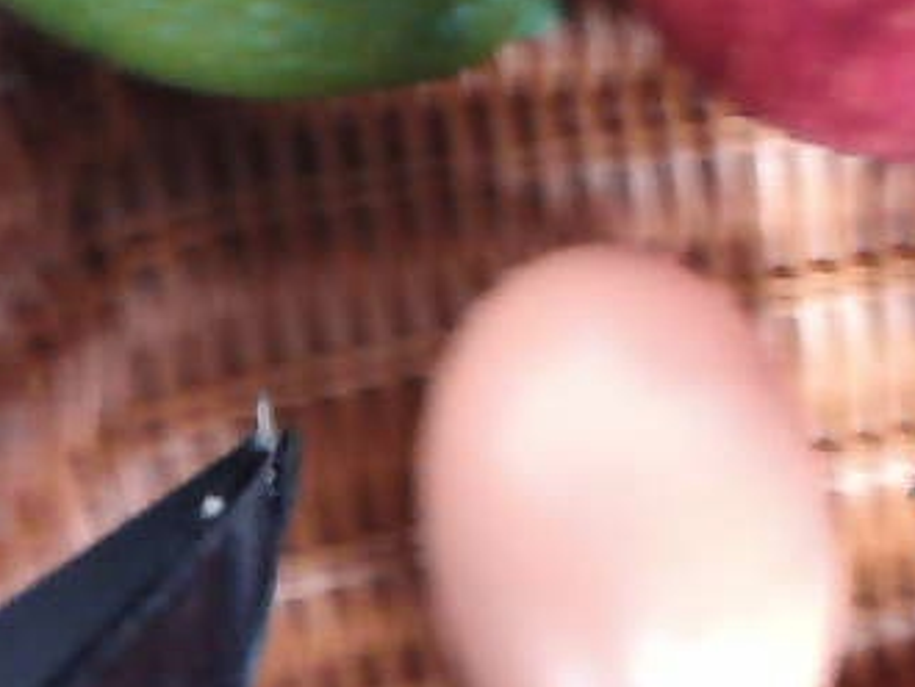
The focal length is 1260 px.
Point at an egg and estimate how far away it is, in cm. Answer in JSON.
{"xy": [636, 577], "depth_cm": 11.7}
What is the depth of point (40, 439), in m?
0.14
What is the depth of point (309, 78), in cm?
11.5
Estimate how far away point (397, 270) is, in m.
0.15
